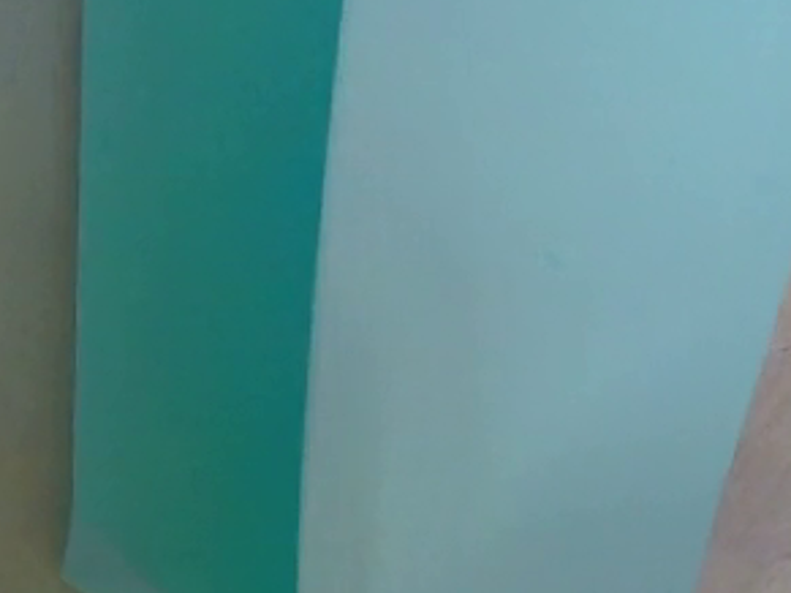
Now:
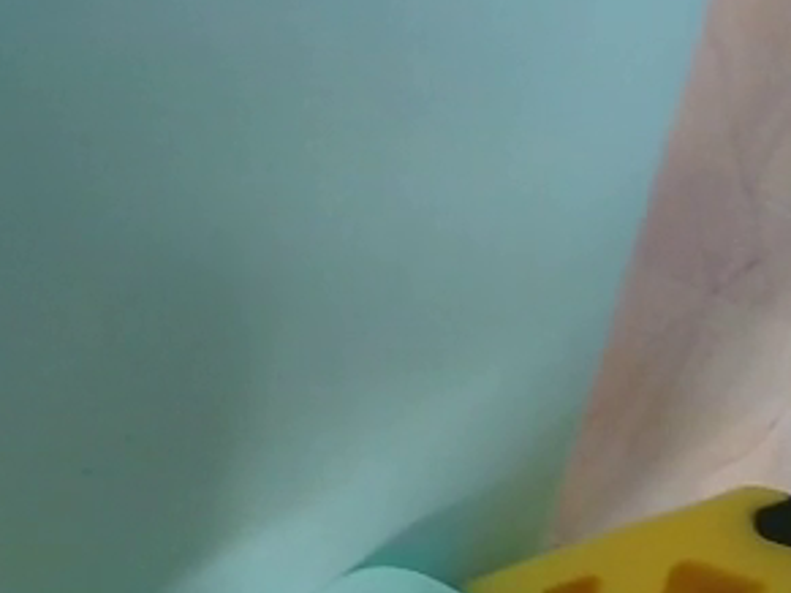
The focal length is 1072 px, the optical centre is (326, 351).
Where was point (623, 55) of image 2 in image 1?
[720, 84]
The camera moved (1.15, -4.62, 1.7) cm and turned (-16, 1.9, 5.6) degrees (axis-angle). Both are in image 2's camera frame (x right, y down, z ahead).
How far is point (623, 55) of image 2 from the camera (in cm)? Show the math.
In image 1: (720, 84)
Lens distortion: small
Without the rotation = (720, 84) rotated by (16, -1.9, -5.6) degrees = (680, -304)
Parallax in y = -304 - 55 = -359 px
Pixels from centre = -304 - 351 = -655 px
Depth = (focal length * move down - pixels from centre * move ahead) / parallax = (1072 * (-4.62) - (-655) * 1.7) / (-359) = (-4952.64 - (-1113.5)) / (-359) = -3839.14 / (-359) = 10.7 cm
